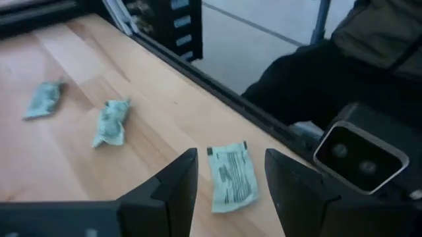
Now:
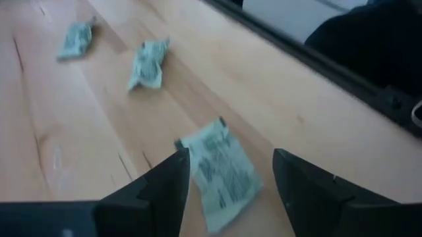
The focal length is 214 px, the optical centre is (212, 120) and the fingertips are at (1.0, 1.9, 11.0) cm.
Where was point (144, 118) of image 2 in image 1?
[108, 173]
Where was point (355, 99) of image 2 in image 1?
[280, 144]
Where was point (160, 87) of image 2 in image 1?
[122, 144]
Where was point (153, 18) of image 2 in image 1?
[117, 76]
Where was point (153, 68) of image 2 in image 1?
[116, 127]
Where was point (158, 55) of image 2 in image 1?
[120, 114]
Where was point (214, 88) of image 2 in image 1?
[169, 142]
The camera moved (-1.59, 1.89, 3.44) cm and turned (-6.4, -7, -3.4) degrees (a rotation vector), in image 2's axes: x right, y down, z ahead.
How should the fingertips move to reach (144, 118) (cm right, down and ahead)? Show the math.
Same point in image 1: (108, 173)
Lens distortion: small
Corrected for the turn = (108, 173) rotated by (6.4, 7, 3.4) degrees = (138, 141)
Disparity in y = 141 − 118 = 23 px
Pixels from centre = 141 − 120 = 21 px
Depth = (focal length × move down − pixels from centre × move ahead) ÷ disparity = (214 × 1.89 − 21 × 3.44) ÷ 23 = (404.46 − 72.24) ÷ 23 = 332.22 ÷ 23 = 14.4 cm
Right of the camera = (x − centre x) × depth ÷ focal length = (144 − 212) × 14.4 ÷ 214 = -4.6 cm
Down from the camera = (y − centre y) × depth ÷ focal length = (118 − 120) × 14.4 ÷ 214 = -0.1 cm
From the fingertips = (right, down, depth) − fingertips = (-4.6, -0.1, 14.4) − (1.0, 1.9, 11.0) = (-5.6, -2.0, 3.4) cm
Between the fingers? no
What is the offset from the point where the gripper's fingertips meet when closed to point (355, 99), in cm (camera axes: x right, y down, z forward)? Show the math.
Same point in image 1: (280, 144)
Lens distortion: small
Corrected for the turn = (280, 144) rotated by (6.4, 7, 3.4) degrees = (309, 125)
Disparity in x = 309 − 355 = -46 px
Pixels from centre = 309 − 212 = 97 px
Depth = (focal length × move right − pixels from centre × move ahead) ÷ disparity = (214 × (-1.59) − 97 × 3.44) ÷ (-46) = (-340.26 − 333.68) ÷ (-46) = -673.94 ÷ (-46) = 14.7 cm
Right of the camera = (x − centre x) × depth ÷ focal length = (355 − 212) × 14.7 ÷ 214 = 9.8 cm
Down from the camera = (y − centre y) × depth ÷ focal length = (99 − 120) × 14.7 ÷ 214 = -1.4 cm
From the fingertips = (right, down, depth) − fingertips = (9.8, -1.4, 14.7) − (1.0, 1.9, 11.0) = (8.8, -3.3, 3.7) cm
Between the fingers? no
